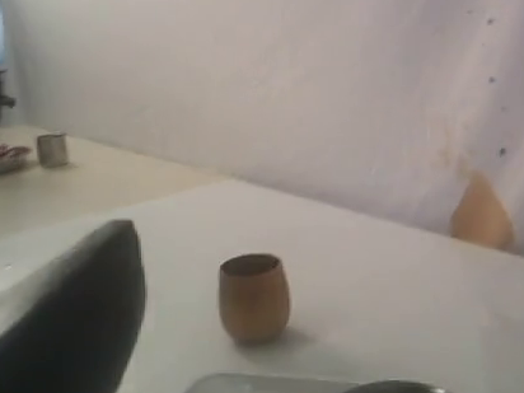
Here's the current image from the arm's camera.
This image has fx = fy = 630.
Please work out how wide the wooden cup is. (Unit: centimetres)
7.5
